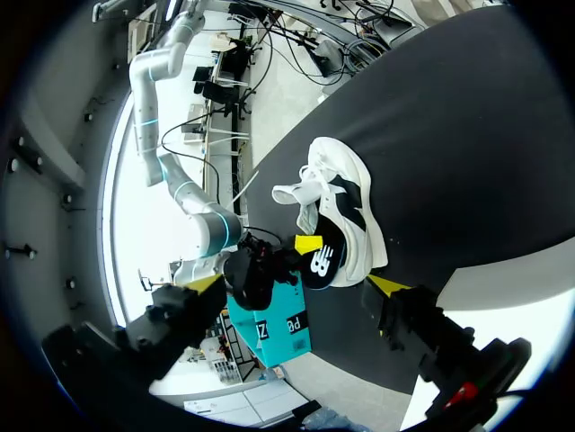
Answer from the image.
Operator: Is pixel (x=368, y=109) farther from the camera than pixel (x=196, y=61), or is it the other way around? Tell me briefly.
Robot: I think pixel (x=196, y=61).
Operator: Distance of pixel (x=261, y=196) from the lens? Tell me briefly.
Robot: The camera is 0.74 m from pixel (x=261, y=196).
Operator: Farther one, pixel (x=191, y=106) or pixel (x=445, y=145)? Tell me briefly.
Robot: Pixel (x=191, y=106).
